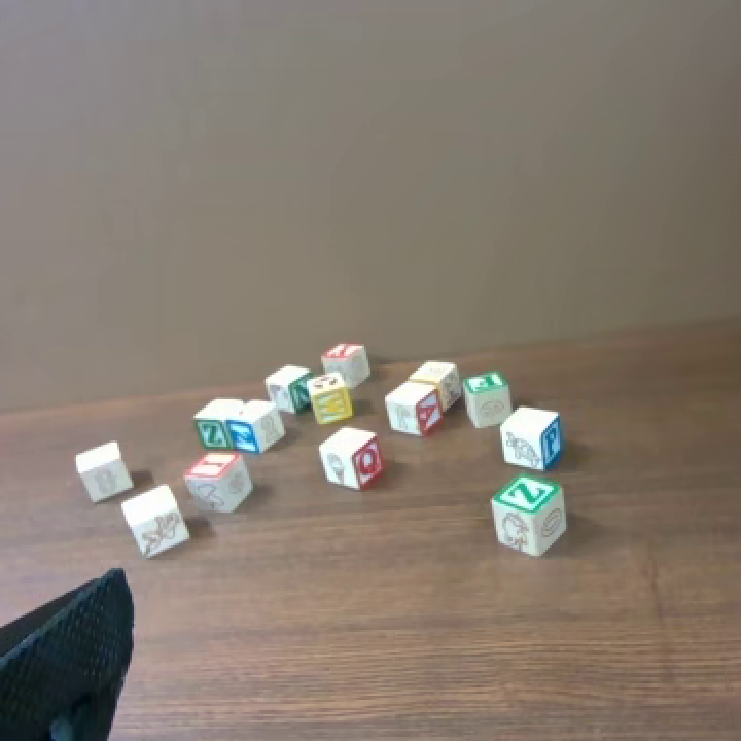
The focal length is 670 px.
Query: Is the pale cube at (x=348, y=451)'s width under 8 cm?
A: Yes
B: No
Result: A: Yes
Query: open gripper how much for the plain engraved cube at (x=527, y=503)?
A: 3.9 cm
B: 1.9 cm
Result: A: 3.9 cm
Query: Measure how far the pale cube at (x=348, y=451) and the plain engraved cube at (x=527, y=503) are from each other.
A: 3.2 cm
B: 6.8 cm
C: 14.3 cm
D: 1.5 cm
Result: C: 14.3 cm
